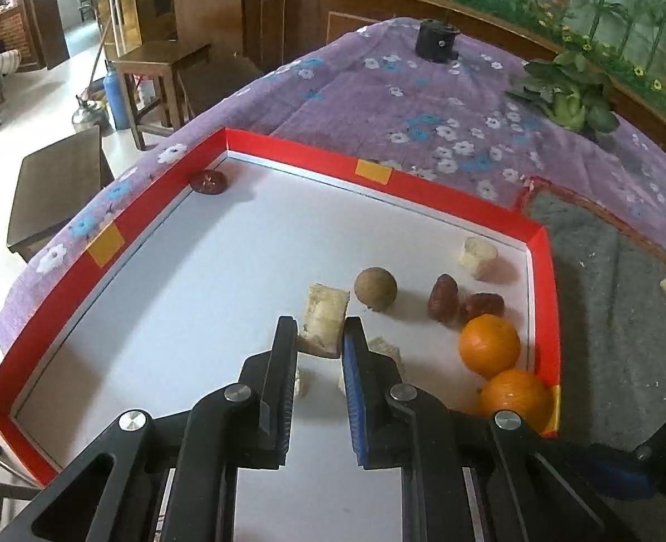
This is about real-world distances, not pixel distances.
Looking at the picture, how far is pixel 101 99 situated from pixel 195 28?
0.70 meters

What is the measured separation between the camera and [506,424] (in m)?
0.07

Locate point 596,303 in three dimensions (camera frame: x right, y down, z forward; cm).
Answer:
(20.7, 3.0, 21.0)

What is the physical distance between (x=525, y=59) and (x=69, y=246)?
140.4cm

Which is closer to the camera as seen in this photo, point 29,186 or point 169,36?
point 29,186

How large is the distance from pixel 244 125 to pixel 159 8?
1.94 metres

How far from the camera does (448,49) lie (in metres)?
0.43

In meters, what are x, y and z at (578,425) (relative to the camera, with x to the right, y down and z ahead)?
(0.152, 0.098, 0.156)

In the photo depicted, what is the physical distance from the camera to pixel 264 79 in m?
0.33

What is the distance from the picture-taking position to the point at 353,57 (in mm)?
395

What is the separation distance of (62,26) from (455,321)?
383.7 cm

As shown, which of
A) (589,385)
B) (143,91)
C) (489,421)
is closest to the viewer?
(489,421)

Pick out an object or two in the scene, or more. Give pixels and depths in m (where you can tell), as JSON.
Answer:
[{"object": "grey felt mat", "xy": [639, 329]}, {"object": "black cup", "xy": [438, 40], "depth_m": 0.416}, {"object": "brown round fruit", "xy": [375, 289], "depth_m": 0.170}, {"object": "red-rimmed tray", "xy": [433, 194], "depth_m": 0.227}, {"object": "leafy plant", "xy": [569, 97], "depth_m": 0.342}]

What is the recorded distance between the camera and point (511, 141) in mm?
330

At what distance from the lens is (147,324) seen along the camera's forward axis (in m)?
0.16

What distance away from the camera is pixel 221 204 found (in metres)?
0.22

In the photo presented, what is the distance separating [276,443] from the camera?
0.07m

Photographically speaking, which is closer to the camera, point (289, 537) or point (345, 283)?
point (289, 537)
